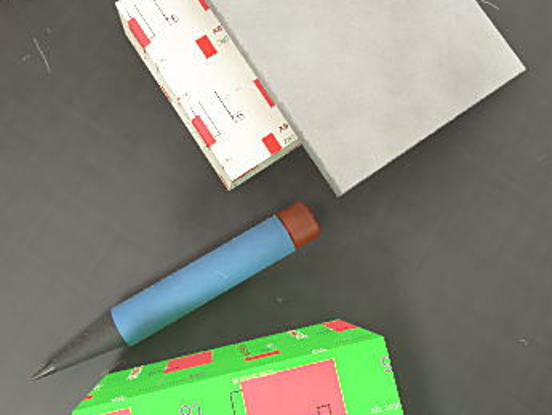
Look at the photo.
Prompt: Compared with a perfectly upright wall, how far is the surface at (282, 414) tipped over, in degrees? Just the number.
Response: 90

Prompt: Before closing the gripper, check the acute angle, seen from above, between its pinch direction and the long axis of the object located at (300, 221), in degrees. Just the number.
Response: 30

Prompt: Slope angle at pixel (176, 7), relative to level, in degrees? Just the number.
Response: 0

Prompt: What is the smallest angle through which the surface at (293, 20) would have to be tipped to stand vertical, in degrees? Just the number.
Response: 71

